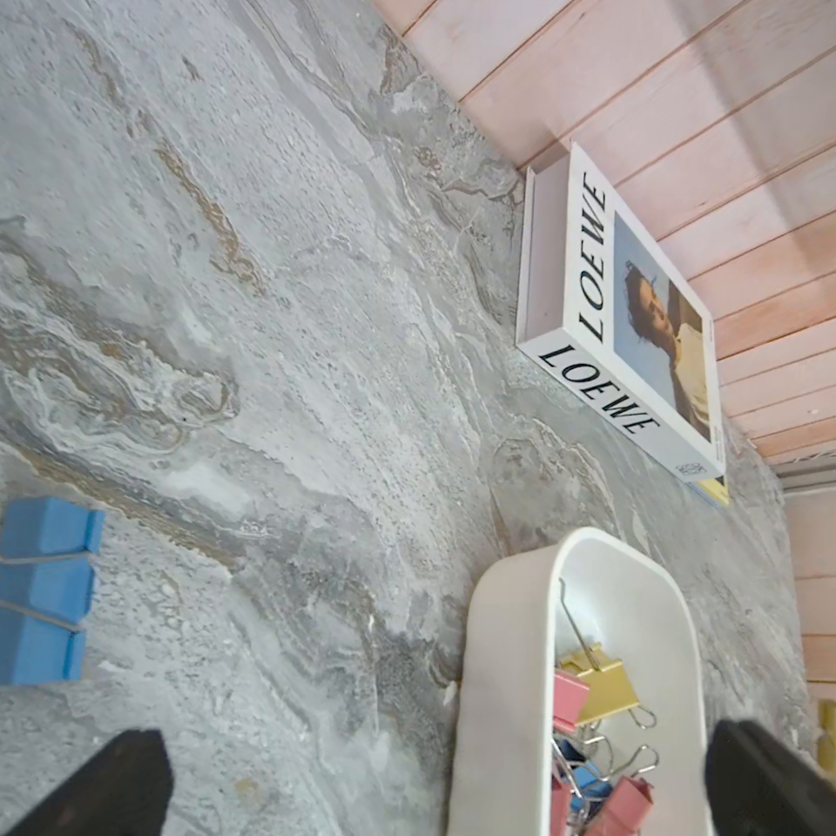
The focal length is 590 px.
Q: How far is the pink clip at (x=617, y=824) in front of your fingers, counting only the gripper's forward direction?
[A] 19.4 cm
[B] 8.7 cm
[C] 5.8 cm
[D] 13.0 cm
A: D
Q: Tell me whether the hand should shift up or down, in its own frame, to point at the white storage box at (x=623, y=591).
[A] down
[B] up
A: A
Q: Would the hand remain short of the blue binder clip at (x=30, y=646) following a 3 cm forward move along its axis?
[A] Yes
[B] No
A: A
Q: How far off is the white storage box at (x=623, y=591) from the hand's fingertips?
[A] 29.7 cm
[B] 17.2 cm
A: A
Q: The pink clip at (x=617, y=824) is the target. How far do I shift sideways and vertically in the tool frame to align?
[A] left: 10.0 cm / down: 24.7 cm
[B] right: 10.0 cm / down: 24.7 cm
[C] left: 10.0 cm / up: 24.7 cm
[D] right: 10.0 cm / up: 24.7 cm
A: B
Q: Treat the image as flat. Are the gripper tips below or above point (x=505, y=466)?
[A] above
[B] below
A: B
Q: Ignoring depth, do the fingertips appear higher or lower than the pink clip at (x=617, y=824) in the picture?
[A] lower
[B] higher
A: B
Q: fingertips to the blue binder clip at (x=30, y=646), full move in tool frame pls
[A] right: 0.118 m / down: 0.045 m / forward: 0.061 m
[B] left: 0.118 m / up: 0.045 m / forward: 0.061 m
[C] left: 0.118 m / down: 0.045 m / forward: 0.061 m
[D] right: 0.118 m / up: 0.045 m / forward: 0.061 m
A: C
